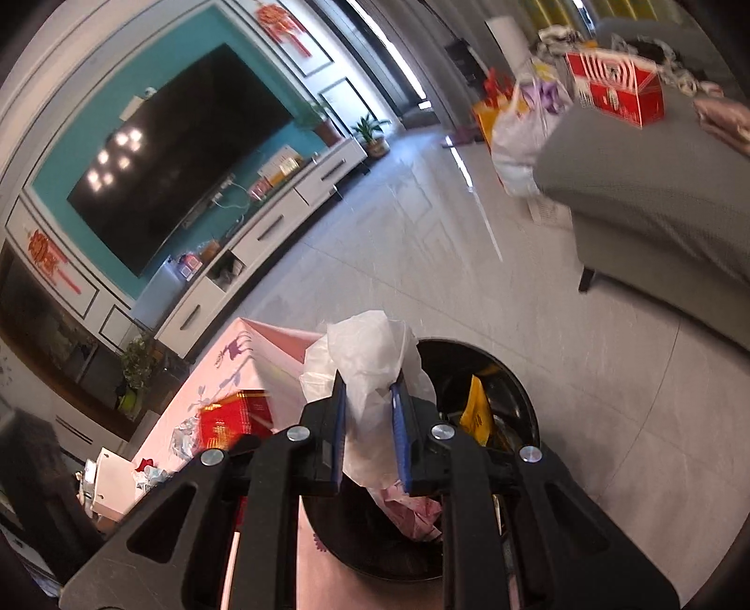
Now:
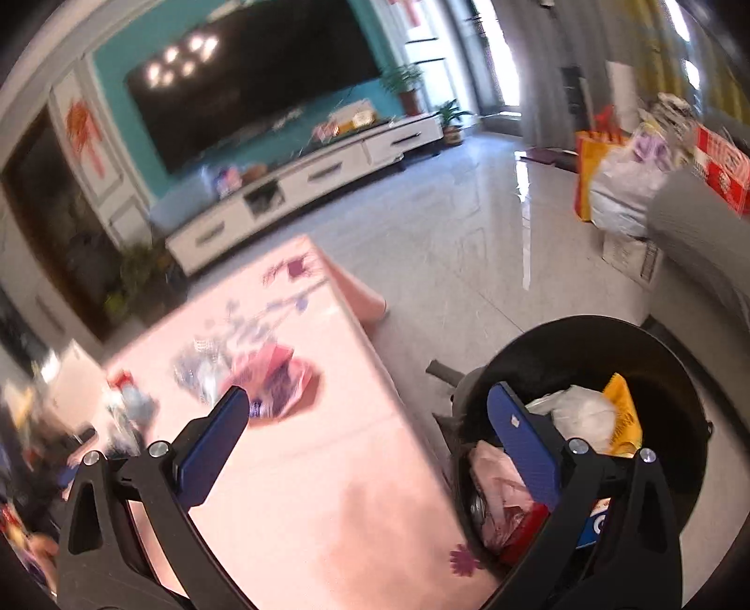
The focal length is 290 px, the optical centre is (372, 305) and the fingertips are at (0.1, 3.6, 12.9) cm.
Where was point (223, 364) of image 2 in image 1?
[195, 437]
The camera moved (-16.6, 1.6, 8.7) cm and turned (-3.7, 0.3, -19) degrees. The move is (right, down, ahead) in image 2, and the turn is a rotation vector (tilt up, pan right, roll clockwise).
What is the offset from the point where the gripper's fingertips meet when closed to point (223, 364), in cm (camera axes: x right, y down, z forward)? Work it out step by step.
Same point in image 1: (195, 437)
Lens distortion: too large to triangulate
Depth by eye ≈ 28.1 cm
Right of the camera ≈ -16.2 cm
Down from the camera ≈ 6.4 cm
Offset = (right, down, depth) - fingertips = (-16.2, 6.4, 28.1) - (0.1, 3.6, 12.9) = (-16.3, 2.8, 15.2) cm
Between the fingers? no
